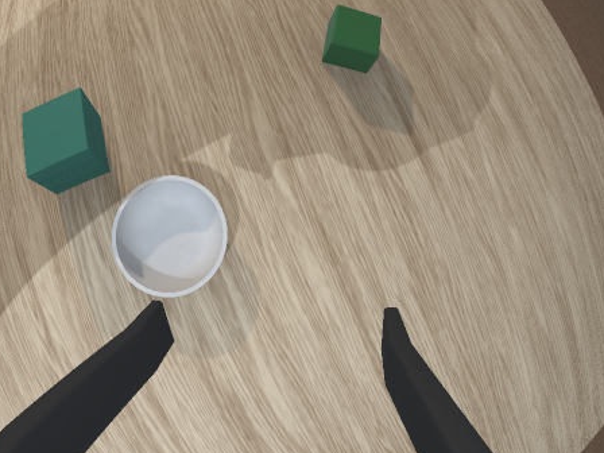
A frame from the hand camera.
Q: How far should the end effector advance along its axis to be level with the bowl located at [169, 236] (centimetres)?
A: 11.1
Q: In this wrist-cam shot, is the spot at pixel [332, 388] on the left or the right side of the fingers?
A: right
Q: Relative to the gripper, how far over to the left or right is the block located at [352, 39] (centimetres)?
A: right 2.9
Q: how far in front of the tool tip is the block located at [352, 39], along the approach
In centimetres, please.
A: 20.7
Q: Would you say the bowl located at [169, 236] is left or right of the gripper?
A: left
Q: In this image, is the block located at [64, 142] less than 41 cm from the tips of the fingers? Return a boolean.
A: true
